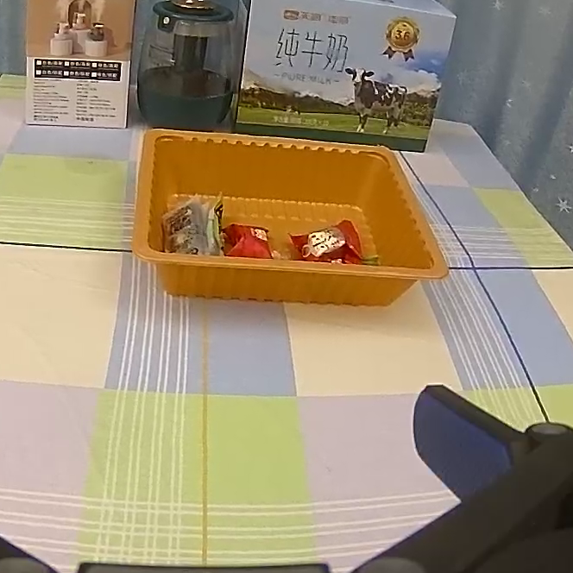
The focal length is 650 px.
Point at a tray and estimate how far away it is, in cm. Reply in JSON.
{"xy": [418, 248], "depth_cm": 58.4}
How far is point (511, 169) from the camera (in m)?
1.054
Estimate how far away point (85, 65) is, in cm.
79.3
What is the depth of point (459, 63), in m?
1.001
